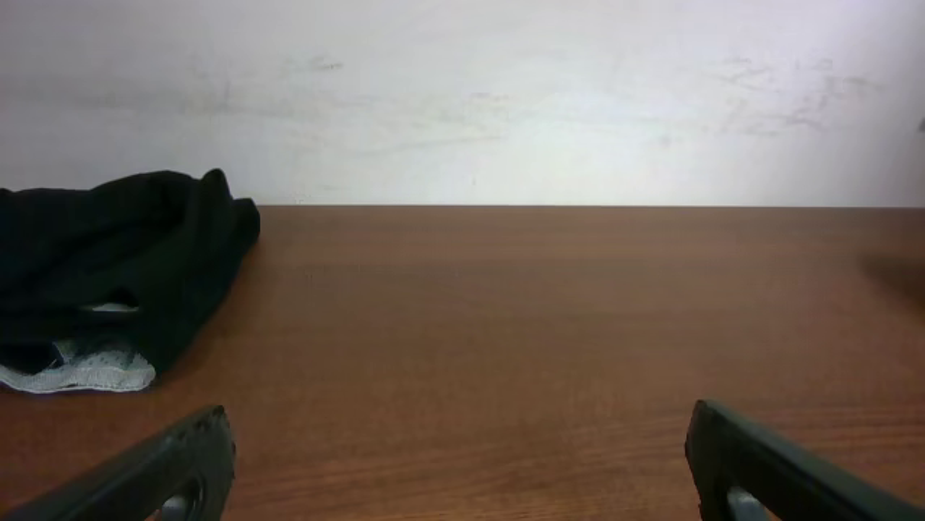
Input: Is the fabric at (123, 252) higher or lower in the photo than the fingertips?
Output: Higher
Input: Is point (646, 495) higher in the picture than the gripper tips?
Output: No
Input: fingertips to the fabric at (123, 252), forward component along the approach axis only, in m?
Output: About 0.245 metres
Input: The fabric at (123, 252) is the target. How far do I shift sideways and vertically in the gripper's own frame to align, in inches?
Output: Left by 10.1 inches / down by 3.0 inches
